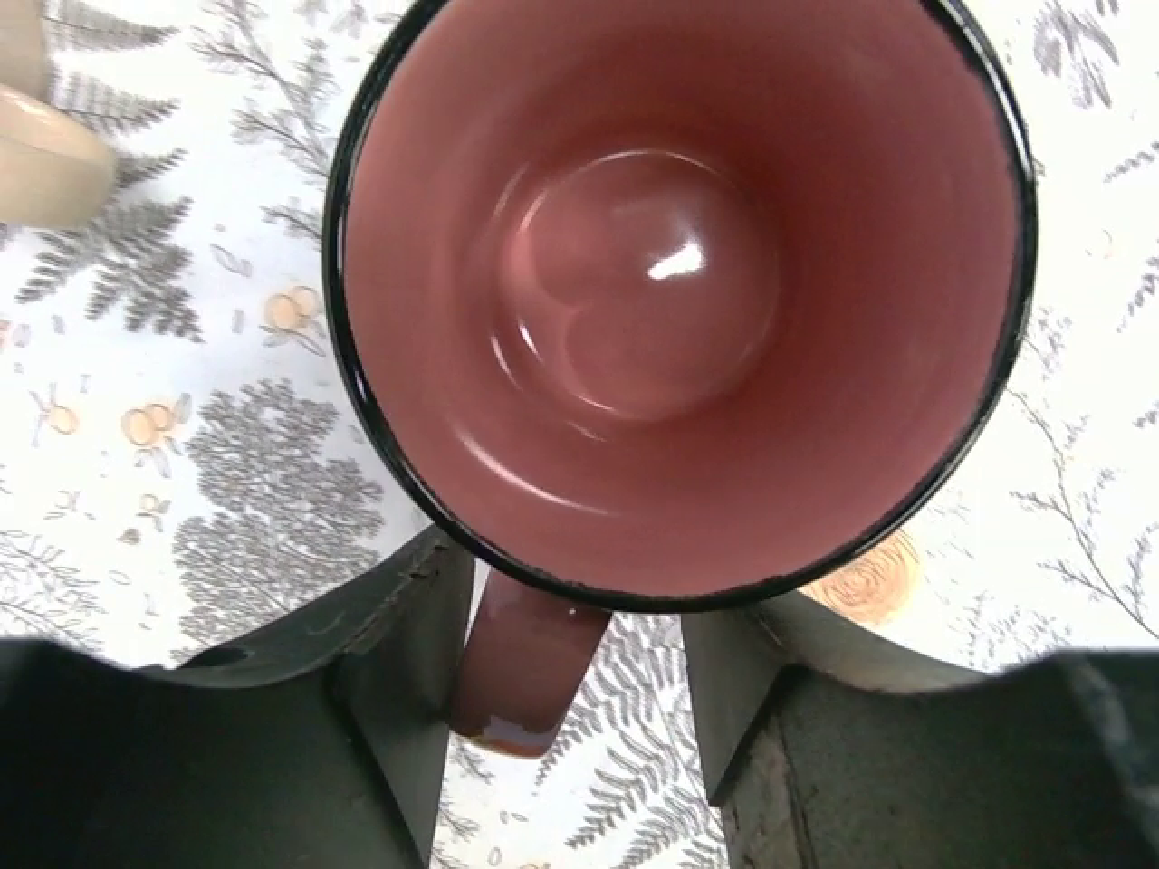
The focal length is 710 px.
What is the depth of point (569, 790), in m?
0.245
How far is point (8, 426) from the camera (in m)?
0.216
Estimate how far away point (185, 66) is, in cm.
19.0
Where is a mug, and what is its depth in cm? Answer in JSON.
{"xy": [678, 263], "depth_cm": 13.8}
